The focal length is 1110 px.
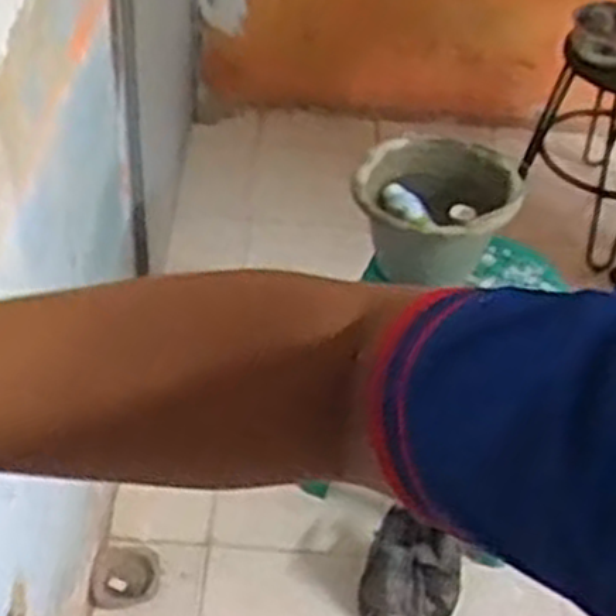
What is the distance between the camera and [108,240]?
1787 millimetres

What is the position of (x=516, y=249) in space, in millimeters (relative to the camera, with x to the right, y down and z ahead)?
(341, -96, 1805)

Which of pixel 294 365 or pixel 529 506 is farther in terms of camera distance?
pixel 294 365

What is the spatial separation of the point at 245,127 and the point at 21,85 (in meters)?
1.536

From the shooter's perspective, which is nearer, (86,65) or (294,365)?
(294,365)

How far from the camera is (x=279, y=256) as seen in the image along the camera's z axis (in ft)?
9.559

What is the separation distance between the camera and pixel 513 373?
384mm

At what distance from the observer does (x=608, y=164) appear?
9.357 feet

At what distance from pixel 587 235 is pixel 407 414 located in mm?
2264

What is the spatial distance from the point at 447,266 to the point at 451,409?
152.4cm

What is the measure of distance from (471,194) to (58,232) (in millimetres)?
688

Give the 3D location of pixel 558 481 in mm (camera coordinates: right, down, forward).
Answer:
(84, 58, 369)

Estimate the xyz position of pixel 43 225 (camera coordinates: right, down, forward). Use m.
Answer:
(-0.336, -0.105, 1.416)

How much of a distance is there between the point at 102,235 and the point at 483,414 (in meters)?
1.445

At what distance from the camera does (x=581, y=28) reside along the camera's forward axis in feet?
7.670

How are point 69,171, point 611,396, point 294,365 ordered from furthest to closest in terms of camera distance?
point 69,171
point 294,365
point 611,396

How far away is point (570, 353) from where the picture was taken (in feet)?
1.221

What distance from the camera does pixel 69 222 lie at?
155.7 centimetres

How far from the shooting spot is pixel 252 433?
0.444 m

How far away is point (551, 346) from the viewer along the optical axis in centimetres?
37.9

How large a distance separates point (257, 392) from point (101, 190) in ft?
4.544

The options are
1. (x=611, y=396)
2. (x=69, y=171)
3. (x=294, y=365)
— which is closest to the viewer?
(x=611, y=396)

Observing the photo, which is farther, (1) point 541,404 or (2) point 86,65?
(2) point 86,65
